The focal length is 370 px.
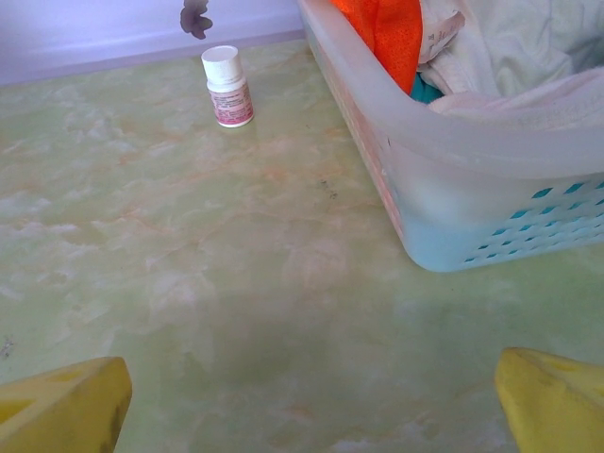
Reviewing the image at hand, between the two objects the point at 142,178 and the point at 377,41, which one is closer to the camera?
the point at 377,41

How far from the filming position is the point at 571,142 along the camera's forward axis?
82 millimetres

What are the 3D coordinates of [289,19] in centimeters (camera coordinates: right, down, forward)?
(-1.6, -22.2, 39.0)

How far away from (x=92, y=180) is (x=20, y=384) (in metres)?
0.204

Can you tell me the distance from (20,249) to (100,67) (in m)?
0.237

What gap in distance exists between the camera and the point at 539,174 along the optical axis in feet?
0.272

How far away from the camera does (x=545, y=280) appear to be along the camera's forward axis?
177 mm

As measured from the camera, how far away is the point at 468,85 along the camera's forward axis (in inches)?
6.07

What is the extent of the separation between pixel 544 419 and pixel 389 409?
3.03 inches

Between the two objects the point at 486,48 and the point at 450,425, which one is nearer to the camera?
the point at 450,425

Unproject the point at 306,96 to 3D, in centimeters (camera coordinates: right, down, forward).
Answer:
(0.1, -10.7, 30.1)

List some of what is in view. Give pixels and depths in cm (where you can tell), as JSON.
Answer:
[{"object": "orange t-shirt", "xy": [387, 28], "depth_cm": 14.3}, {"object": "basket", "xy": [377, 142]}, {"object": "teal t-shirt", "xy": [427, 90], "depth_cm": 16.5}, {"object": "off-white t-shirt", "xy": [510, 48], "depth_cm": 16.1}, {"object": "small bottle", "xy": [227, 87], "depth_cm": 25.4}]

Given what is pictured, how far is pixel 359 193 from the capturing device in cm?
22.4

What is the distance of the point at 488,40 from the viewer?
16.1cm

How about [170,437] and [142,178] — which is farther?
[142,178]

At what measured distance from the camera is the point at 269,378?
6.12 inches

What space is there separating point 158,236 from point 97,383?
13.9cm

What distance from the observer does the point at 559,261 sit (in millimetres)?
183
